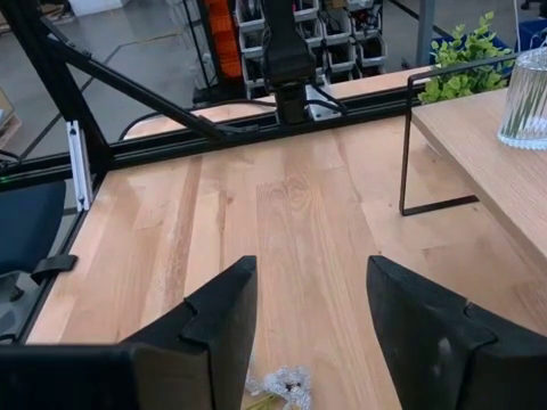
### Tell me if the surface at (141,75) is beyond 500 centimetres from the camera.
No

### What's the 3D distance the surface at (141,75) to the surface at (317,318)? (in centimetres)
355 centimetres

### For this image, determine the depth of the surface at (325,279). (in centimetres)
41 centimetres

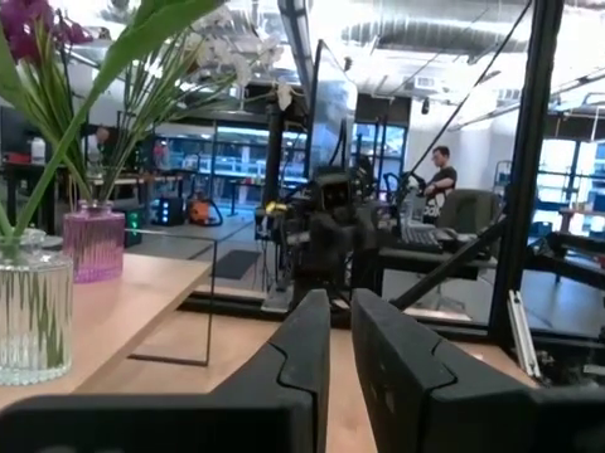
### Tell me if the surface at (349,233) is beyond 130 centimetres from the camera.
No

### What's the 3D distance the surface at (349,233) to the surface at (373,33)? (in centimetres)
450 centimetres

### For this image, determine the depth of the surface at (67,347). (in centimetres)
24 centimetres

